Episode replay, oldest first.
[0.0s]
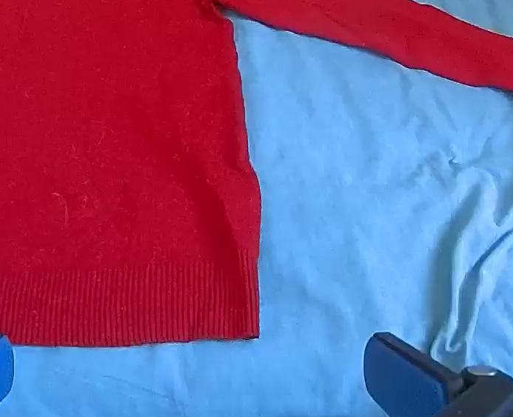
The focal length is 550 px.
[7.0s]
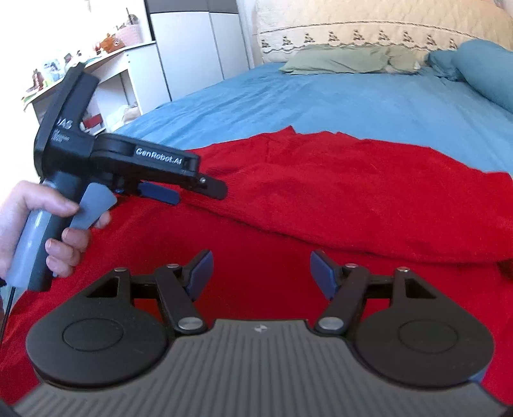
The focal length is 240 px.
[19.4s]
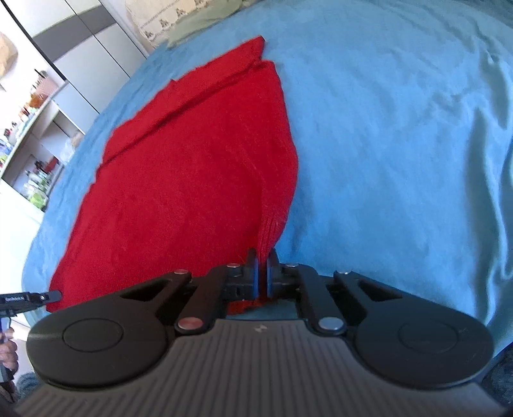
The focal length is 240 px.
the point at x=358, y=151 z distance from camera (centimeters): 18.8
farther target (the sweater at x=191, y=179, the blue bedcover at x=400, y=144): sweater
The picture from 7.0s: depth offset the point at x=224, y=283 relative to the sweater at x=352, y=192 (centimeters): -5.5
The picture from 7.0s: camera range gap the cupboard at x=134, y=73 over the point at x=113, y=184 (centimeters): 68.6
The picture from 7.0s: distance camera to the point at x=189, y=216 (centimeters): 24.6
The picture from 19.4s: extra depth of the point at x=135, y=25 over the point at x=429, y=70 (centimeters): 112.3
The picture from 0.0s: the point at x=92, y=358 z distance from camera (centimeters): 33.5
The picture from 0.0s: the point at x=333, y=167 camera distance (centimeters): 45.8
